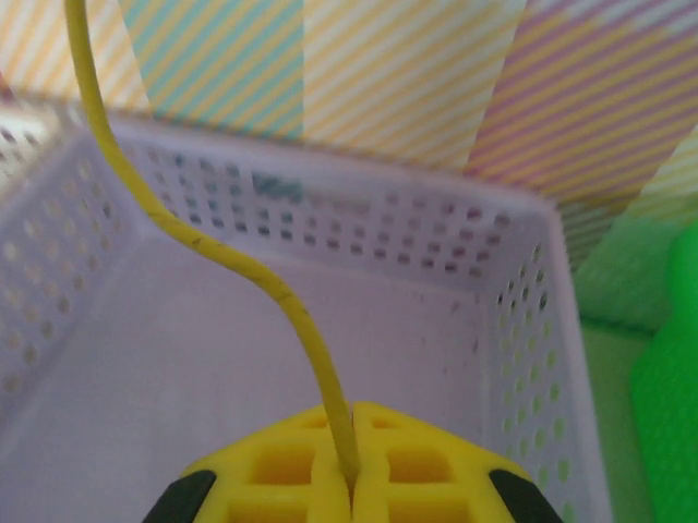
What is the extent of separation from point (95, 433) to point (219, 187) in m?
0.14

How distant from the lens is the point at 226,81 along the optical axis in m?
0.21

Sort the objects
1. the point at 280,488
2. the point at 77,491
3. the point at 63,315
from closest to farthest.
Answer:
the point at 280,488 → the point at 77,491 → the point at 63,315

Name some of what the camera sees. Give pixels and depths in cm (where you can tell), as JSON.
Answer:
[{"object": "lilac basket", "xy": [382, 229], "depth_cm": 25.0}, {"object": "yellow cable", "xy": [273, 289]}]

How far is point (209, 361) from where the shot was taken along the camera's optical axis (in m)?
0.24

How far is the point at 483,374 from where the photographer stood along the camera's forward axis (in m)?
0.24

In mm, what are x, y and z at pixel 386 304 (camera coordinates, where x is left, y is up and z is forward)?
(-26, -26, 265)

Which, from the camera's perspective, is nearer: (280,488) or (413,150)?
(280,488)

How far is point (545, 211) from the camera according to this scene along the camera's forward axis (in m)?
0.21

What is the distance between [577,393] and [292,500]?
135mm

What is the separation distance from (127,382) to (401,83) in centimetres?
20.6

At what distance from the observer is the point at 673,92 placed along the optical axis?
17.5 centimetres

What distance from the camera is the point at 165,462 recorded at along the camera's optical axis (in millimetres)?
204

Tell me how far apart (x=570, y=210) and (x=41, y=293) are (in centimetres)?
27.9

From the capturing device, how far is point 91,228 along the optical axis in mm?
239

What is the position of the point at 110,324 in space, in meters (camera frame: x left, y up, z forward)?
(0.134, -0.035, 0.244)

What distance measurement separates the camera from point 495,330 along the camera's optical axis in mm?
246

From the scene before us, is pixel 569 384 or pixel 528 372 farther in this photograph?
pixel 528 372
